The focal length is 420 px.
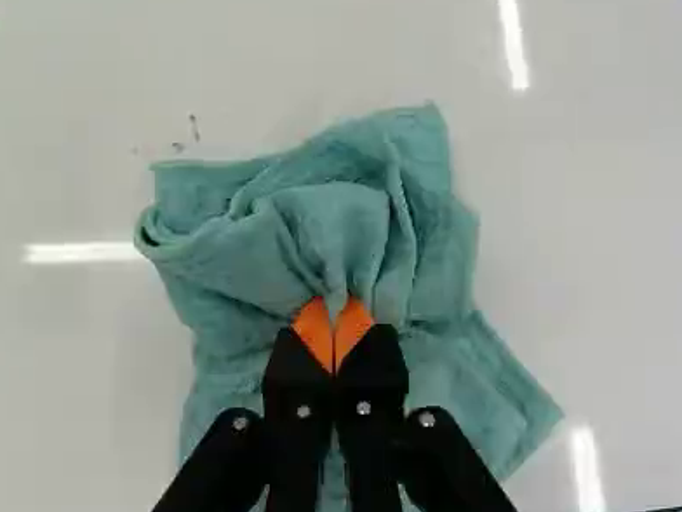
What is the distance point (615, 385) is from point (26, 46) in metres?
0.390

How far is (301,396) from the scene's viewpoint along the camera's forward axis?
12.7cm

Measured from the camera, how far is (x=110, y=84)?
9.61 inches

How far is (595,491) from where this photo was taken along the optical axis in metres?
0.201

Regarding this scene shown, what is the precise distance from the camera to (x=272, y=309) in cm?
17.7

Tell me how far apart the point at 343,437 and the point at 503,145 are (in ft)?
0.616

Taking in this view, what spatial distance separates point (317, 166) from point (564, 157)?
0.147 metres

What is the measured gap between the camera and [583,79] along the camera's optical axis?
0.247 meters

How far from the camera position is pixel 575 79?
247 mm

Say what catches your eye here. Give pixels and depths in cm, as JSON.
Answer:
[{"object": "green towel", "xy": [357, 216], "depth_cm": 16.7}, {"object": "desk", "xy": [54, 401], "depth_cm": 20.8}]

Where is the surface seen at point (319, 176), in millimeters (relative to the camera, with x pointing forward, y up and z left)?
(186, 36, 10)

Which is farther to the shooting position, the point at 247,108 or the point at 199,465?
the point at 247,108

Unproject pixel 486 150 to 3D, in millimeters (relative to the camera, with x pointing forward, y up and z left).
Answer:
(237, 60, -83)

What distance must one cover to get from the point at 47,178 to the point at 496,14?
0.287m

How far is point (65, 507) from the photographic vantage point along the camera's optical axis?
19.8 centimetres

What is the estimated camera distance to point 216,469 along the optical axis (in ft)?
0.362

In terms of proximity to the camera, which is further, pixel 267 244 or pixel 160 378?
pixel 160 378

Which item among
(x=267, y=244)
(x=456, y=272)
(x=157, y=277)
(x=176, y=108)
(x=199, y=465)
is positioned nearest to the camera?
(x=199, y=465)
